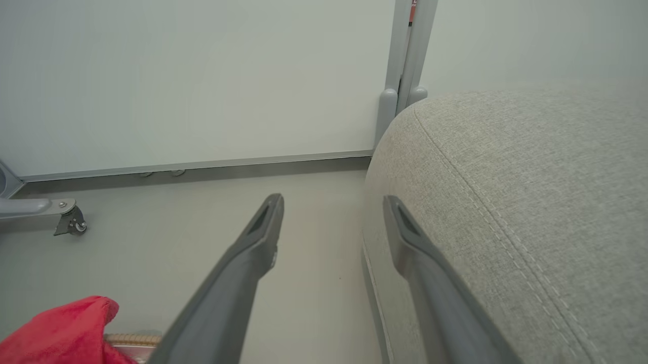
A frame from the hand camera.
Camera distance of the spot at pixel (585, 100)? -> 21.3cm, roughly.
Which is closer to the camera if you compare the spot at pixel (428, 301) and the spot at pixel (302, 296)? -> the spot at pixel (428, 301)
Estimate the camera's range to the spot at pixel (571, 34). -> I'd say 48.5cm.
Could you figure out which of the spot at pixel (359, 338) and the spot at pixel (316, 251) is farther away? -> Looks like the spot at pixel (316, 251).
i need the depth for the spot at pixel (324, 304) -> Around 43.2cm.
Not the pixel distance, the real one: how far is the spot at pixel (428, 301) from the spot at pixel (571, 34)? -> It's about 72.6cm.
